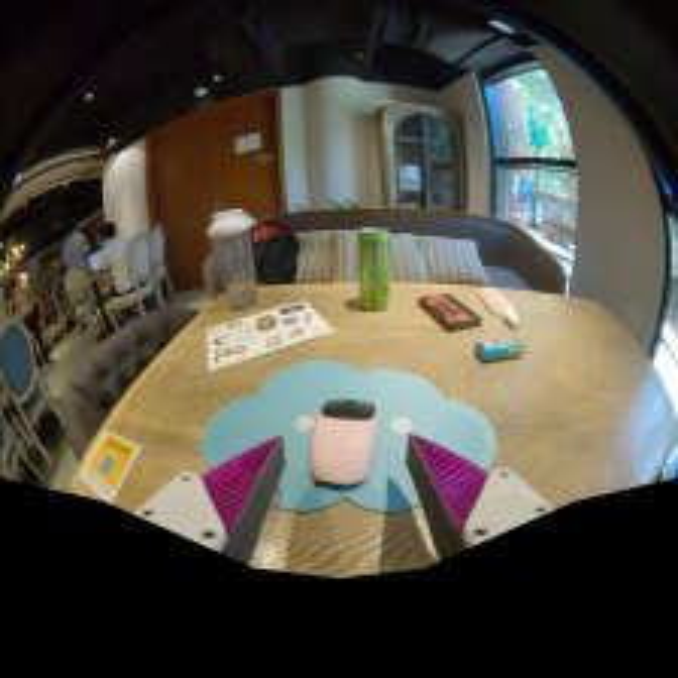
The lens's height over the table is 22.5cm.
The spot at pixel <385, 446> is 0.0cm above the table.
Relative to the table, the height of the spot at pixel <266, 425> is 0.0cm.
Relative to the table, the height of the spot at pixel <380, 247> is 12.4cm.
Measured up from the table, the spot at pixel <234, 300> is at 2.6cm.
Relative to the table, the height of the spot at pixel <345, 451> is 3.2cm.
